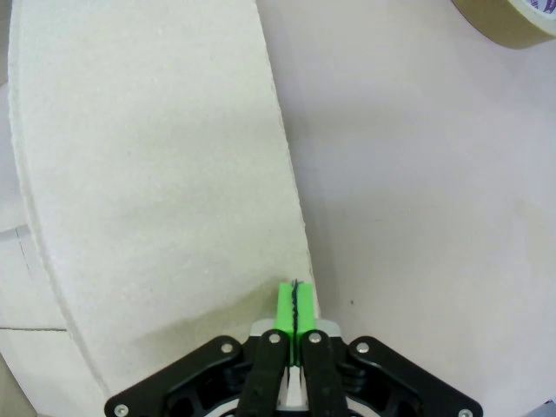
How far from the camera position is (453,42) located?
6.63 inches

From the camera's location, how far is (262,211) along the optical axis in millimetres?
142

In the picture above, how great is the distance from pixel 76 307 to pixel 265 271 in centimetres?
8.8

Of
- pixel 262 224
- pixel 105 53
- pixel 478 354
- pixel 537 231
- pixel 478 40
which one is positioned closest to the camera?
pixel 105 53

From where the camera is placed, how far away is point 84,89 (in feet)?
0.327

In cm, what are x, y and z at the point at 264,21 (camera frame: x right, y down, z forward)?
(-0.9, -12.3, 16.9)

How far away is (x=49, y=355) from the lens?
8.61 inches

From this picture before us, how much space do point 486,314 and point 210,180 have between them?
0.235 m

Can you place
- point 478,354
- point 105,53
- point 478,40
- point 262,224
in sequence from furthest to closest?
point 478,354 → point 478,40 → point 262,224 → point 105,53

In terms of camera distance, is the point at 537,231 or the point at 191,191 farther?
the point at 537,231

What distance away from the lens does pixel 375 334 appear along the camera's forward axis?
0.686 ft

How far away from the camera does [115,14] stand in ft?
0.326

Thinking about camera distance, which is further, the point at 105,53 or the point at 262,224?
the point at 262,224

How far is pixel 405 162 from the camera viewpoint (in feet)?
0.609

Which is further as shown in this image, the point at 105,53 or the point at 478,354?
the point at 478,354

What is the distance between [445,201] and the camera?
19.0 cm

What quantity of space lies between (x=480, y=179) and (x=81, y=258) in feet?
0.788

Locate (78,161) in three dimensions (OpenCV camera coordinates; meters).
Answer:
(-0.078, -0.021, 0.103)

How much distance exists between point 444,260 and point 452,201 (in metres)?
0.042

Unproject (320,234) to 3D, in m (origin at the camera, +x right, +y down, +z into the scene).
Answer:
(0.026, 0.012, 0.195)

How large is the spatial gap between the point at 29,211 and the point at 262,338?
10.2cm

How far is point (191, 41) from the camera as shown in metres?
0.118

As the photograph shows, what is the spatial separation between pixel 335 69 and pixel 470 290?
0.187 meters
